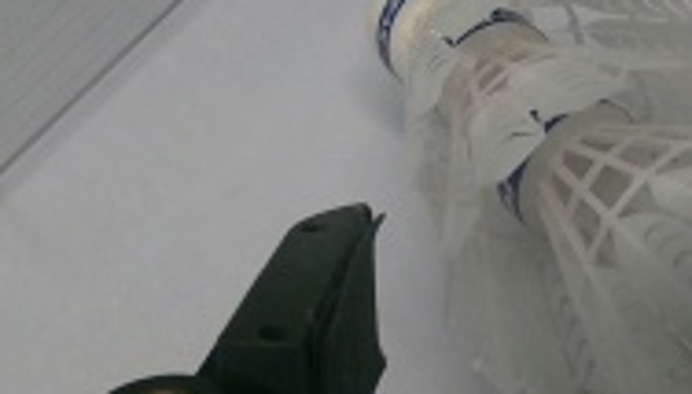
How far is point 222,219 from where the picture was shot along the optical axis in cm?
19.4

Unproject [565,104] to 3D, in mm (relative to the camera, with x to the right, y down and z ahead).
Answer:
(29, -12, 104)

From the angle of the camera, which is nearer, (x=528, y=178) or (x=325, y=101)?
(x=528, y=178)

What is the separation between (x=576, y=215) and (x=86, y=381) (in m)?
0.129

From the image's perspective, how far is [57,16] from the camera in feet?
0.868

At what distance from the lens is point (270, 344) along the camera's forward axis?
0.074 meters

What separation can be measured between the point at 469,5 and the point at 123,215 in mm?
105

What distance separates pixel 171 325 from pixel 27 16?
134 mm

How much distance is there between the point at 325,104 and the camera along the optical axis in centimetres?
20.1

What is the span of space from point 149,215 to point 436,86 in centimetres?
9.6

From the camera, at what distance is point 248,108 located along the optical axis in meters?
0.211

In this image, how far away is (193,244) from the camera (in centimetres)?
19.4

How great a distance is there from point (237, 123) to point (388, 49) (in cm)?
4.9

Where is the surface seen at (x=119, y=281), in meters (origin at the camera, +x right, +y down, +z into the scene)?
(-0.052, 0.020, 0.197)

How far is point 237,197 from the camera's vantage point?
0.196 metres

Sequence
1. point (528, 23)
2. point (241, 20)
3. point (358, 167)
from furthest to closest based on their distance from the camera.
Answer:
point (241, 20)
point (358, 167)
point (528, 23)

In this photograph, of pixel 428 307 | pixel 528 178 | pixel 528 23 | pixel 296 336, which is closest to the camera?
pixel 296 336

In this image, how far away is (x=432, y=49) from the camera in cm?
14.8

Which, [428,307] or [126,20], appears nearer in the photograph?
[428,307]

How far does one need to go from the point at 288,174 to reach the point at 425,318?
5.4cm

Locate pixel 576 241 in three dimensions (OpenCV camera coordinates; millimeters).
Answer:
(28, 5, 94)

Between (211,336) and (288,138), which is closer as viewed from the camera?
(211,336)

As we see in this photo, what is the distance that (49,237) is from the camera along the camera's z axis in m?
0.215
